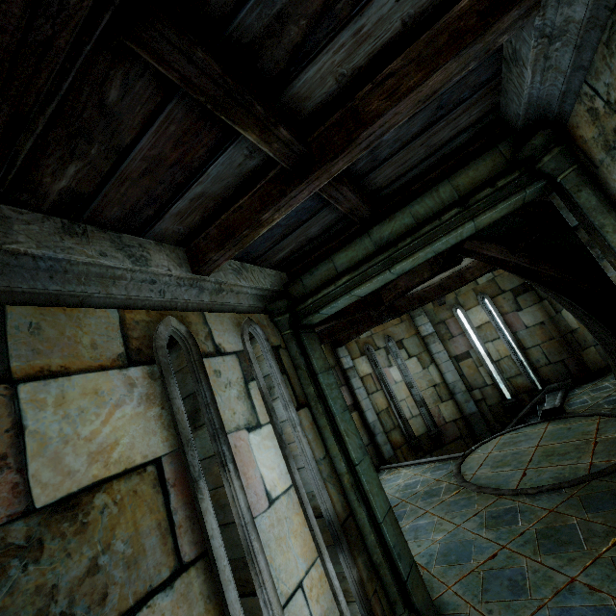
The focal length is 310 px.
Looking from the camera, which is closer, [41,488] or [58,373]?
[41,488]

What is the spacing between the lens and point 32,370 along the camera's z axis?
168cm

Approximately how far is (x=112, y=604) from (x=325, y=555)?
1.72 m

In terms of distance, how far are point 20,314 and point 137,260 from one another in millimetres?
801

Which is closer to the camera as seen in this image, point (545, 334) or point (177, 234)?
point (177, 234)

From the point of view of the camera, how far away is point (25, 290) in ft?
5.90

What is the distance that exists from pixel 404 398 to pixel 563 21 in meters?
10.4

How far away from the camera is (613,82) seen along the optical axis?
5.75 ft

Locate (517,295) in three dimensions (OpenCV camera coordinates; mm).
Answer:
(6776, -421, 9969)

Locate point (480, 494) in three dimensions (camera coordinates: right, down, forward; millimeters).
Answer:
(3118, 3361, 5559)

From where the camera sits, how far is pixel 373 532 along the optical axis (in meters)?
3.22

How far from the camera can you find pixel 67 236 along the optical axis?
2.02 m

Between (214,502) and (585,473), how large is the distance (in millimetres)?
5791

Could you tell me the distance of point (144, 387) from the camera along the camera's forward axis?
2.13m

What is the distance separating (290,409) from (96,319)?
6.32ft

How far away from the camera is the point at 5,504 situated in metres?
1.37

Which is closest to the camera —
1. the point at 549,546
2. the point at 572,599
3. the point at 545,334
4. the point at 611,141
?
the point at 611,141

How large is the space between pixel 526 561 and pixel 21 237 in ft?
19.0

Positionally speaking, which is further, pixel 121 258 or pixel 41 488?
pixel 121 258

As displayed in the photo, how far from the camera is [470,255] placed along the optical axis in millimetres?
5145

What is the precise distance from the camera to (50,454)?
1.57 m

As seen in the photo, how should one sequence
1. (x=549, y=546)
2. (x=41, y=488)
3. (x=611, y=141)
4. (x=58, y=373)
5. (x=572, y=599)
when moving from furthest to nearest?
1. (x=549, y=546)
2. (x=572, y=599)
3. (x=611, y=141)
4. (x=58, y=373)
5. (x=41, y=488)

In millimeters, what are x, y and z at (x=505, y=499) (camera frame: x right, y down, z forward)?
(3266, 3155, 5086)
